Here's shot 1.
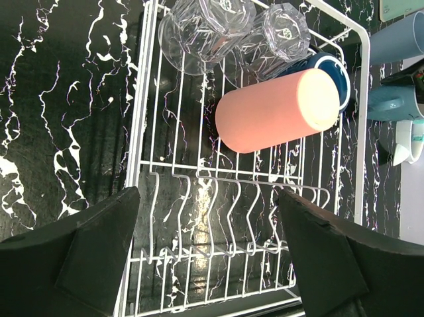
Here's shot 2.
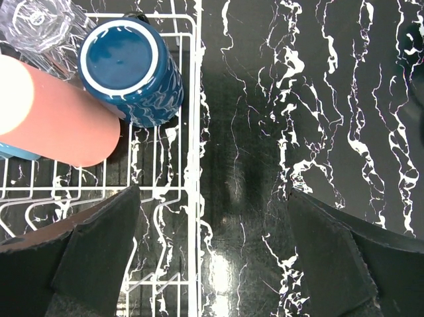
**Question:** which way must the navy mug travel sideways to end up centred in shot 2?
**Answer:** Right.

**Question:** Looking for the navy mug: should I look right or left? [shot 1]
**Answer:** Right.

